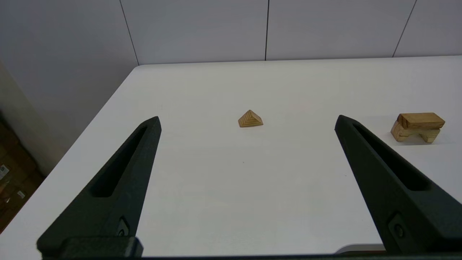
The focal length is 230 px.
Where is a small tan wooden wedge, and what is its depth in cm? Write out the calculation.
Pixel: (250, 118)
Endpoints: (238, 119), (260, 117)
Size in the image = sqrt((260 - 238)^2 + (119 - 117)^2) = 22 px
Physical size ≈ 4.4 cm
Depth = focal length * physical size / size in the image = 230 * 4.4 / 22 = 46.0 cm
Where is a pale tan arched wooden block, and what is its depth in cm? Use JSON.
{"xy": [410, 131], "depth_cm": 40.2}
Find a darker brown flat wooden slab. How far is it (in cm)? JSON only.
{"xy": [421, 120], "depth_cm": 39.2}
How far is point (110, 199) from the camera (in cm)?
7.2
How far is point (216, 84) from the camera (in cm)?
60.4
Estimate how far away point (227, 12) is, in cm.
63.3
